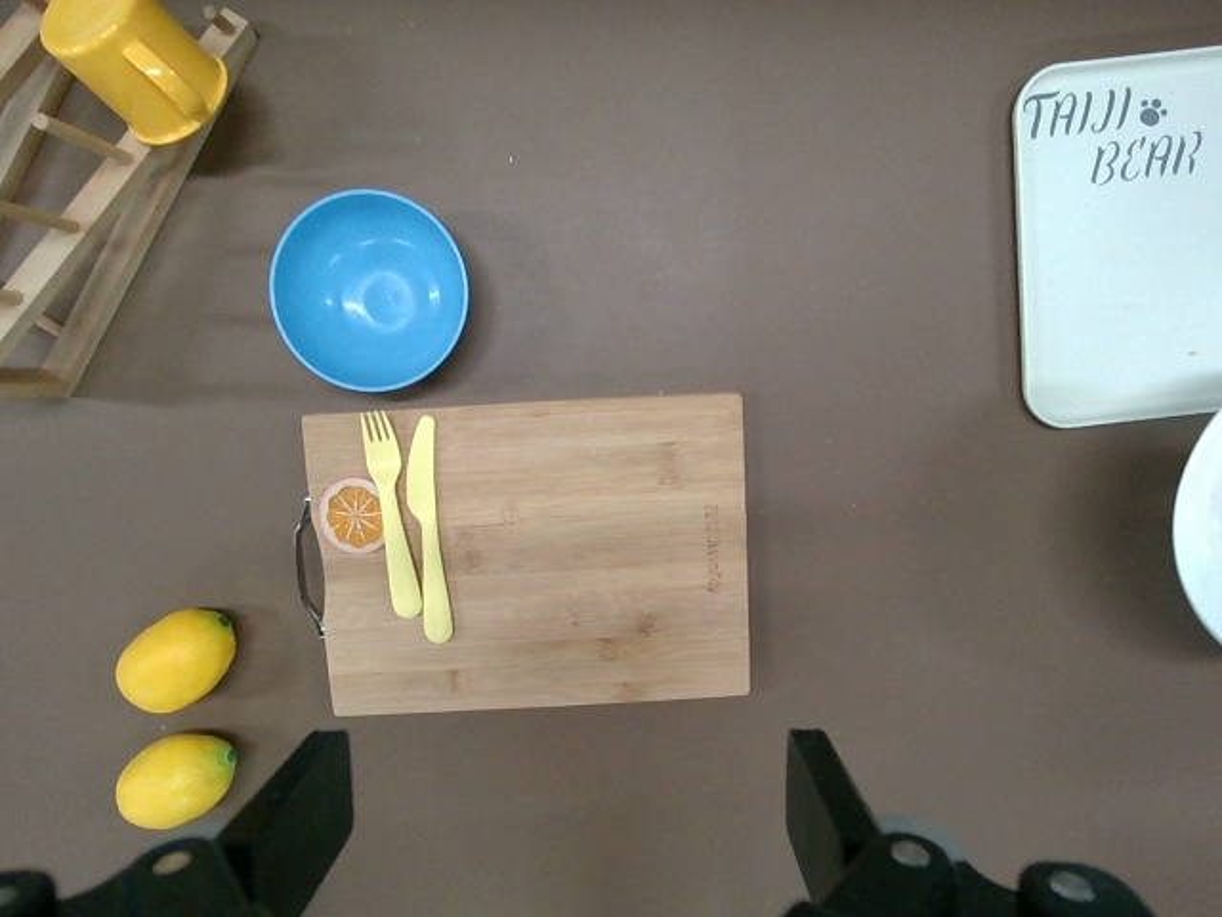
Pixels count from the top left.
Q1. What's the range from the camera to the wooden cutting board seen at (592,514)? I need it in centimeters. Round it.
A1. Roughly 56 centimeters from the viewpoint.

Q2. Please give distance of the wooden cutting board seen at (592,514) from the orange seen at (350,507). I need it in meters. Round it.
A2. About 0.18 meters, straight-line.

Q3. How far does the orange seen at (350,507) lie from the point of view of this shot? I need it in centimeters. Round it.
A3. It's about 56 centimeters away.

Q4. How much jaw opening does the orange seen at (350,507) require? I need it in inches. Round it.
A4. That'd be about 2 inches.

